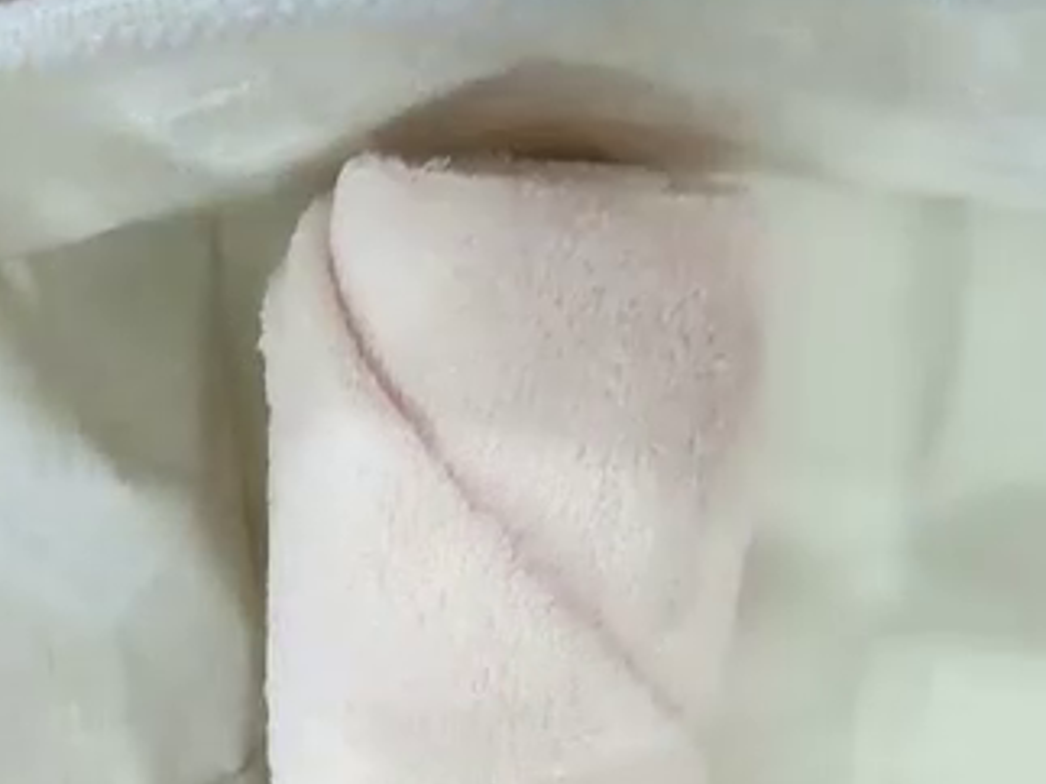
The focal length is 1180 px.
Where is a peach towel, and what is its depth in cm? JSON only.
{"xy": [497, 646], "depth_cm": 15.7}
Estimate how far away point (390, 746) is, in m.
0.169
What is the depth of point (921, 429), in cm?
19.3
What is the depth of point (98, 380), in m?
0.196
